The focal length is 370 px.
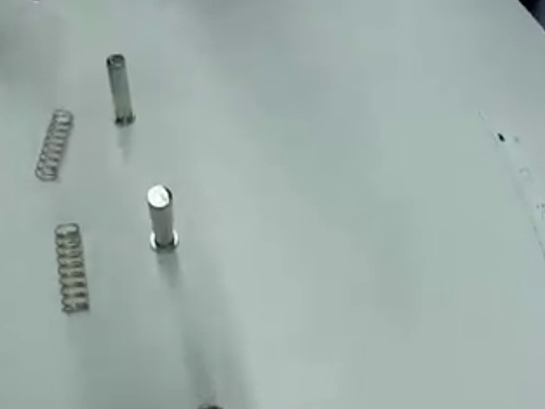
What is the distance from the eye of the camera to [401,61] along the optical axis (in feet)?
1.192

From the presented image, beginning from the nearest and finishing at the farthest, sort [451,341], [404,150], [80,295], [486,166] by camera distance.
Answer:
[80,295] → [451,341] → [404,150] → [486,166]

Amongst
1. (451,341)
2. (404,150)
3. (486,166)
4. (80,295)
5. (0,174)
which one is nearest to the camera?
(80,295)

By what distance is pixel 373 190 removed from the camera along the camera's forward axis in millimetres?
267

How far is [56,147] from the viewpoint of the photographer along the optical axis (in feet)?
0.730

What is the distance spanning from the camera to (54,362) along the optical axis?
0.162 metres

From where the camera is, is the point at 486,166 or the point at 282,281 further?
the point at 486,166

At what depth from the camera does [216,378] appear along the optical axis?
0.182 meters

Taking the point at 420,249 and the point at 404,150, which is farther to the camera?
the point at 404,150

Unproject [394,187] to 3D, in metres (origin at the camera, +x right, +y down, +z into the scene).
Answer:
(0.094, -0.016, 0.275)

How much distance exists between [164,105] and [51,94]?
9.2 centimetres

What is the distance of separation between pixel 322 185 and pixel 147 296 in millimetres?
139

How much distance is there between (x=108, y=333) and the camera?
178 mm

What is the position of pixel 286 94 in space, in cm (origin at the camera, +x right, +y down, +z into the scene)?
(1.3, -8.9, 29.1)

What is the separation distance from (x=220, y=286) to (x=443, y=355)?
0.529ft

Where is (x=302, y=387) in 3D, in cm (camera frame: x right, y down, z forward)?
(2.0, 10.2, 19.1)

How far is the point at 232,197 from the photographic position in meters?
0.235

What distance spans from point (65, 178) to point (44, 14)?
0.721 ft

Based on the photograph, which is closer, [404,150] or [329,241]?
[329,241]

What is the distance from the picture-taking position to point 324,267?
0.229m

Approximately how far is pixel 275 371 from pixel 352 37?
33.1 cm

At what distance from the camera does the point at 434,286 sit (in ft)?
0.804

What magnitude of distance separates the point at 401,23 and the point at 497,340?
0.370 metres
